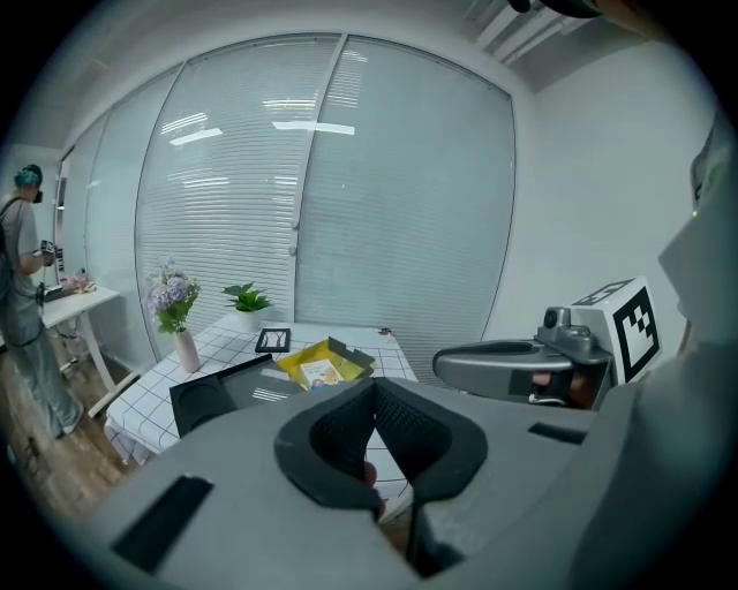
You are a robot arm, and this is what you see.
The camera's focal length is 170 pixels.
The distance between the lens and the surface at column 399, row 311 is 33 in.
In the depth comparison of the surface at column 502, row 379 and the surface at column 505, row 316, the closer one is the surface at column 502, row 379.
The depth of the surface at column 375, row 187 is 27 in.
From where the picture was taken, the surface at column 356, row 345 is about 26 in away.
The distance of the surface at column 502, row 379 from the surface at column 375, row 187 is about 31 in.
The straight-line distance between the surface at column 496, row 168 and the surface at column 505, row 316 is 32 in.
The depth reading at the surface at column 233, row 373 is 12 in.
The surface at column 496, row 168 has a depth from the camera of 28 in.
